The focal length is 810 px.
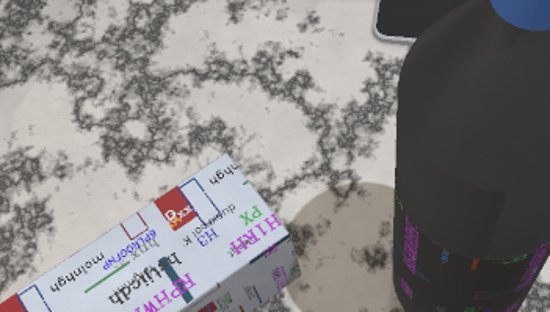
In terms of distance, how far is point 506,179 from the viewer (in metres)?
0.297

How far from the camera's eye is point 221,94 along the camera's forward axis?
609 millimetres

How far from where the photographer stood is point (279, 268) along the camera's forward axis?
50.3 cm

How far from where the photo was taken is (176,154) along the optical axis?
591mm
